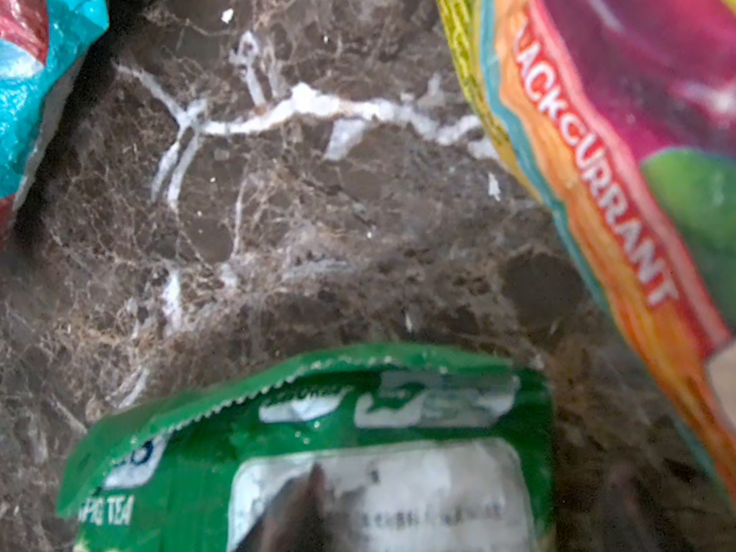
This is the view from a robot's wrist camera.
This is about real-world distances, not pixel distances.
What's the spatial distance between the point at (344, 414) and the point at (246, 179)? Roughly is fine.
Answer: Around 8 centimetres, point to point.
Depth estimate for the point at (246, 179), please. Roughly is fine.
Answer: It's about 15 centimetres away.
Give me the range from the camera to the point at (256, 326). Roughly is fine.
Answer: Somewhere near 15 centimetres.
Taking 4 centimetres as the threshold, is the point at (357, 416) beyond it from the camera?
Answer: yes
